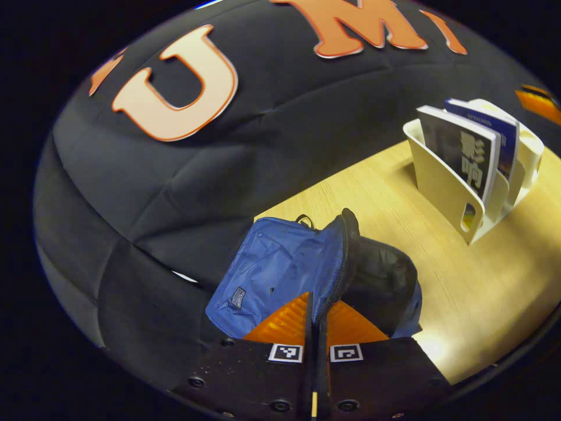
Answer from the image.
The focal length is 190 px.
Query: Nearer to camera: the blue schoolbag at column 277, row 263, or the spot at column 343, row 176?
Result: the blue schoolbag at column 277, row 263
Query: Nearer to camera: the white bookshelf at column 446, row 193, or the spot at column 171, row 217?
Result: the white bookshelf at column 446, row 193
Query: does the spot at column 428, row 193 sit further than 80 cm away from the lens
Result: nope
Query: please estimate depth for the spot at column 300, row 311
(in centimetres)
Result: around 10.4 cm
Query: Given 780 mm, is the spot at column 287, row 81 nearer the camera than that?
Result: yep
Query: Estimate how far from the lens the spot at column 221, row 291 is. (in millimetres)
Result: around 377 mm
